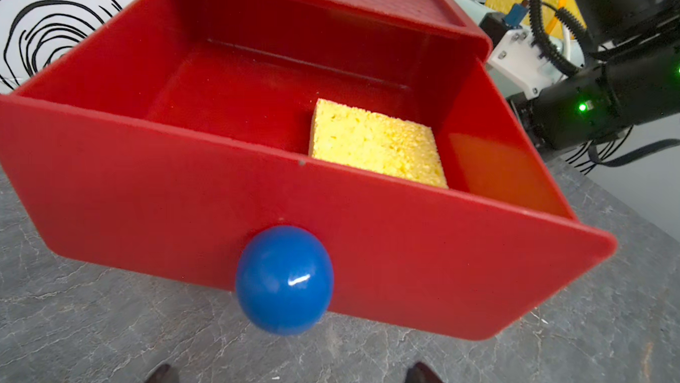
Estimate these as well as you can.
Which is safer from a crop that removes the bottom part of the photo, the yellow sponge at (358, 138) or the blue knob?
The yellow sponge
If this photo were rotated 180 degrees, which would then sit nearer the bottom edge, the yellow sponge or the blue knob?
The yellow sponge
